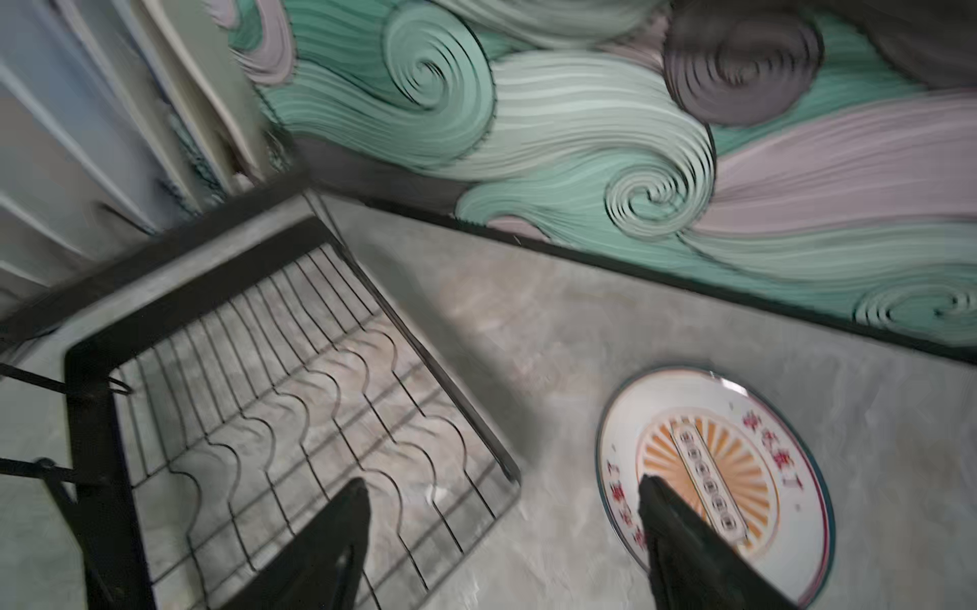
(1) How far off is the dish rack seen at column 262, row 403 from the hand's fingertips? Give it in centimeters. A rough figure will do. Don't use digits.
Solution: thirty-eight centimetres
